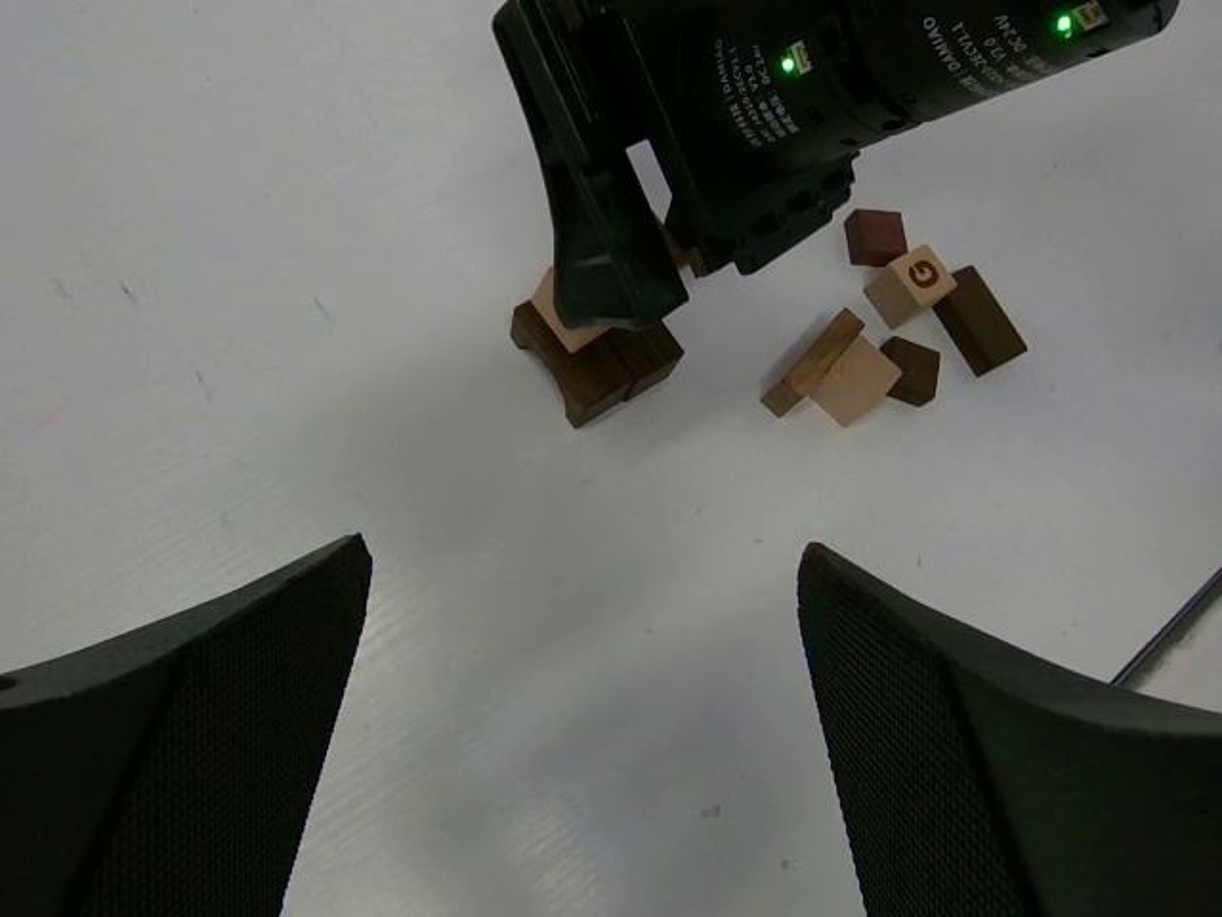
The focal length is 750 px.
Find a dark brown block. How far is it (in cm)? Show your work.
Position in the image: (974, 316)
Edges: (955, 289), (1002, 363)
Span in the image = sqrt((1002 - 955)**2 + (363 - 289)**2) = 88 px
True span ~ 5.0 cm
Distance = focal length * true span / span in the image = 750 * 5.0 / 88 = 42.6 cm
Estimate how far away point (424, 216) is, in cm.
38.8
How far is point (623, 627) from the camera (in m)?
0.35
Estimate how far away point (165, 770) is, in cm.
8.3
